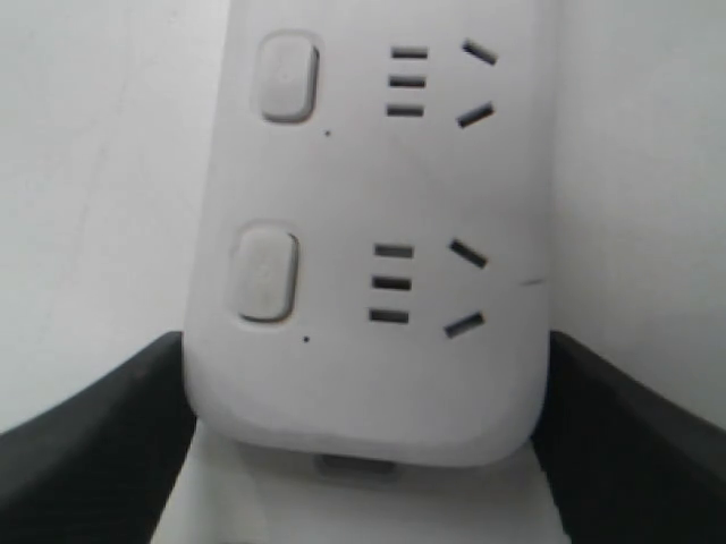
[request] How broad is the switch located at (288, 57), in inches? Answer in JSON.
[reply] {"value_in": 0.5}
